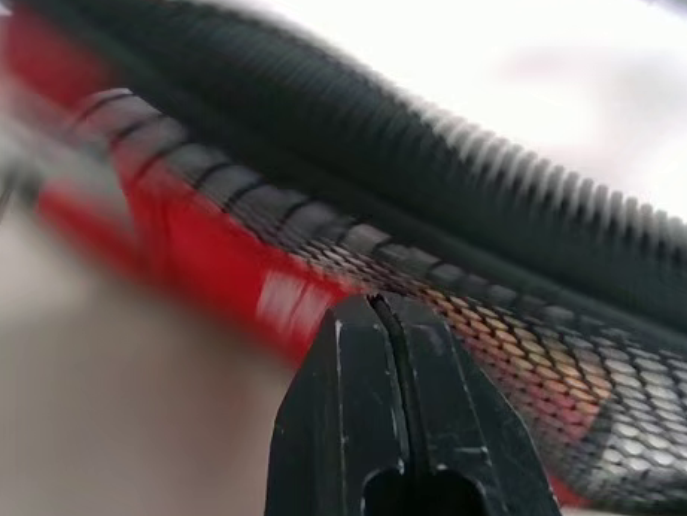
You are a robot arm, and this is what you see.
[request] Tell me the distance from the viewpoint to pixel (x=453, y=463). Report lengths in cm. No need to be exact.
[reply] 6 cm
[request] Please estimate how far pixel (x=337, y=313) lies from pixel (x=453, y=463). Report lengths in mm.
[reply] 27 mm
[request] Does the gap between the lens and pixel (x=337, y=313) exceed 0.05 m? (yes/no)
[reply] Yes
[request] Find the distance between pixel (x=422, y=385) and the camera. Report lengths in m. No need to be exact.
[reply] 0.07 m
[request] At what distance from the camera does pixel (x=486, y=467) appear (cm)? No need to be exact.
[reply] 6 cm
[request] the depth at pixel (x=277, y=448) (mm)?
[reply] 66 mm
